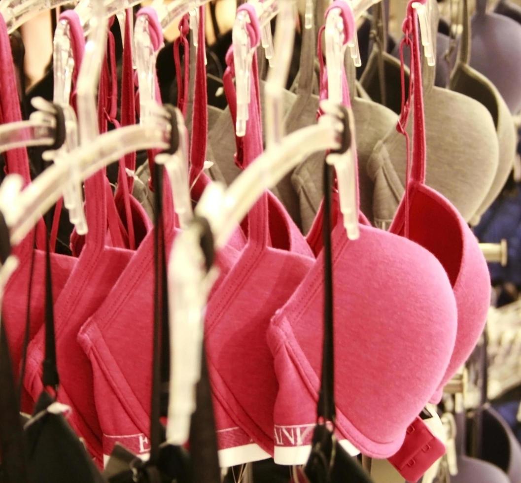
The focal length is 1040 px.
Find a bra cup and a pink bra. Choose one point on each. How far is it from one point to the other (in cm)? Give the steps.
Bra cup: at (369, 338), depth ≈ 69.8 cm
Pink bra: at (83, 293), depth ≈ 71.8 cm
Difference across the image ≈ 19.7 cm
Depth difference = 71.8 − 69.8 = 2.0 cm
Straight-line distance = √(difference across the image² + depth difference²) = √(19.7² + 2.0²) = 19.8 cm
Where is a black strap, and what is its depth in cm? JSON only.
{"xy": [159, 326], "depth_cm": 62.5}
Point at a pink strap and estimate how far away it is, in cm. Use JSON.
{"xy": [127, 120], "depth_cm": 83.3}
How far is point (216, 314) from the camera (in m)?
0.70
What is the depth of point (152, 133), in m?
0.60
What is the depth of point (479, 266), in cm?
79.5
